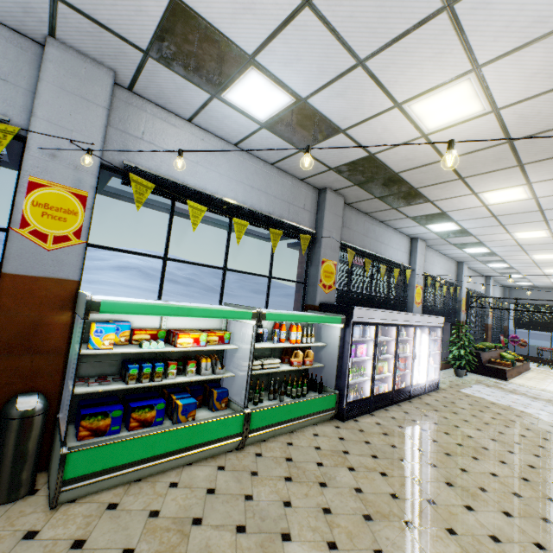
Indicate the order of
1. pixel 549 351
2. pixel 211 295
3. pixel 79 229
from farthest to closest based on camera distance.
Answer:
pixel 211 295
pixel 549 351
pixel 79 229

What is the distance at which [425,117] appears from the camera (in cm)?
387

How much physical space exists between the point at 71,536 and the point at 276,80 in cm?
521

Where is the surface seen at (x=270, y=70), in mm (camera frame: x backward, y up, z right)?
(-3354, 2499, -68)

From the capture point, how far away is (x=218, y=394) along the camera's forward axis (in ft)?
13.8

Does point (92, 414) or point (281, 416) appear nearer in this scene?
point (92, 414)

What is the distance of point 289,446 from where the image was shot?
435cm

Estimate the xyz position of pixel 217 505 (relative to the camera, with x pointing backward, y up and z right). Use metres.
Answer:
(-2.98, -2.46, -0.64)

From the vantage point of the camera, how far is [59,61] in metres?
3.27

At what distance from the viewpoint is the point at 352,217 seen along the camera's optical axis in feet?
25.0

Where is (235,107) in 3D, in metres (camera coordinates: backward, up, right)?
(-4.09, 2.50, -0.61)

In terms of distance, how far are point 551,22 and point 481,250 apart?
980 centimetres

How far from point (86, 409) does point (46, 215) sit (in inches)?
89.9

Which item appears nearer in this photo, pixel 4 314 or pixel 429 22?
pixel 429 22

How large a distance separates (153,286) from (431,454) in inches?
1626

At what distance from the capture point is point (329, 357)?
5.93 m

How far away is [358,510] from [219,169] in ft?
17.3

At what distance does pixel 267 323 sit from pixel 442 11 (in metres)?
4.71

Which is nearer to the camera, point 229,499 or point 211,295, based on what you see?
point 229,499

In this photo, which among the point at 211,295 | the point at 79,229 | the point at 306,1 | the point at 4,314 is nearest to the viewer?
the point at 306,1

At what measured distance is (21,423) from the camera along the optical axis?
2.76m

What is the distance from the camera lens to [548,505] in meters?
3.60

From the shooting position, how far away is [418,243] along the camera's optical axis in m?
9.82
